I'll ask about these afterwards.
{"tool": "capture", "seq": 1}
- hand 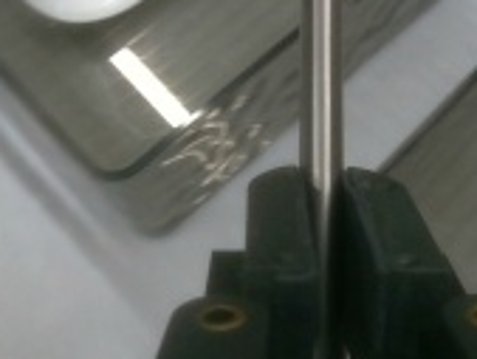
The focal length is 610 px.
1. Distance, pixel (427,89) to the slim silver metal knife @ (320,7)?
approximately 19.9 centimeters
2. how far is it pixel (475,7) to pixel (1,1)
approximately 22.6 centimeters
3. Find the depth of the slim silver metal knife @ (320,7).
approximately 9.0 centimeters
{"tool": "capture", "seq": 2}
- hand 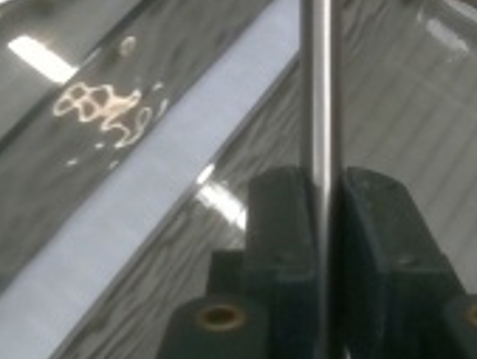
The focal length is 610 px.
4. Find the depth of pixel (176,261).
approximately 19.8 centimeters
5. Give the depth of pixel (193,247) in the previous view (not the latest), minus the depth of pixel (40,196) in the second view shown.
4.1 centimeters
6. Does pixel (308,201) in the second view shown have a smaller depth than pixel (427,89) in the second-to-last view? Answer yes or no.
yes
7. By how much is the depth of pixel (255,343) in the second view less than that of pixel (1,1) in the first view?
22.9 centimeters
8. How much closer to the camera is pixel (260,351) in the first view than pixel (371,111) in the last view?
19.3 centimeters
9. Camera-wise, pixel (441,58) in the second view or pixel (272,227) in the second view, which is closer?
pixel (272,227) in the second view
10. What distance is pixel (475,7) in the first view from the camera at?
approximately 28.8 centimeters
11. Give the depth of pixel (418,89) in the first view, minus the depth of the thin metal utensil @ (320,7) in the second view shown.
18.4 centimeters
